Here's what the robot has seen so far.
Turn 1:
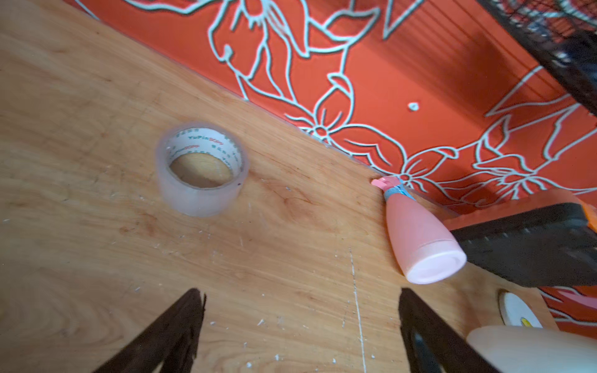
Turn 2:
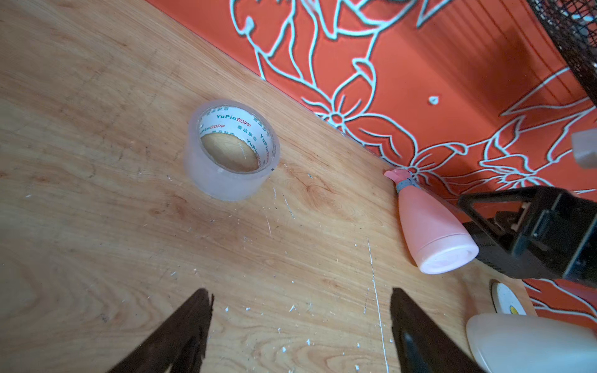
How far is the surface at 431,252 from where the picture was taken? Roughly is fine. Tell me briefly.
299 millimeters, roughly.

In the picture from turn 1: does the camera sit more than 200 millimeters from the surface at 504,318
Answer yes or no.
yes

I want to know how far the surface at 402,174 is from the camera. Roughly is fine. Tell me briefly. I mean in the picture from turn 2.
Somewhere near 420 millimeters.

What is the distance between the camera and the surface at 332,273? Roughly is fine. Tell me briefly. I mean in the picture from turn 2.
Maybe 252 millimeters.

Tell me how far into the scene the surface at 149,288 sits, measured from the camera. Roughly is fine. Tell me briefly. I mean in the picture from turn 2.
160 millimeters, roughly.

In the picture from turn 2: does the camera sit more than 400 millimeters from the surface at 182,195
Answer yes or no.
no

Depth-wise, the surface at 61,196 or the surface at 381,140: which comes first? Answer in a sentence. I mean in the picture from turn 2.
I'd say the surface at 61,196.

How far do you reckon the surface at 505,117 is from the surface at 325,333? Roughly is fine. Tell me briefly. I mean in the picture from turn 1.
Roughly 448 millimeters in a straight line.

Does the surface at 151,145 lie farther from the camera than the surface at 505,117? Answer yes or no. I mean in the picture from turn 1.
no

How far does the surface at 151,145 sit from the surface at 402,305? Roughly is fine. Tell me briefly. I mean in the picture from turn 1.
Straight line: 292 millimeters.

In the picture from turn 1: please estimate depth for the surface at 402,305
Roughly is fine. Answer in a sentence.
The camera is 92 millimeters from the surface at 402,305.

